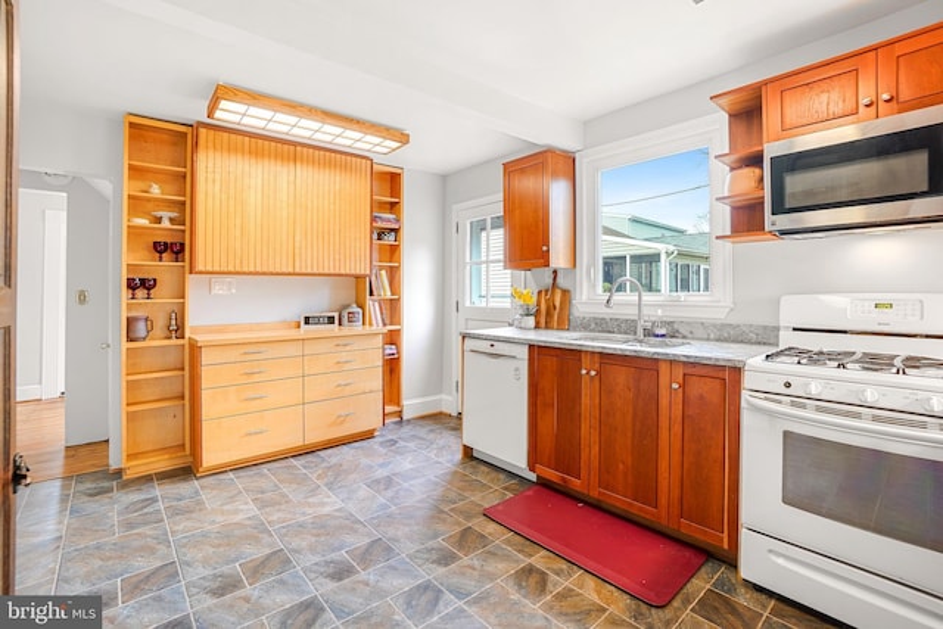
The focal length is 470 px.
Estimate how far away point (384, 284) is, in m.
4.57
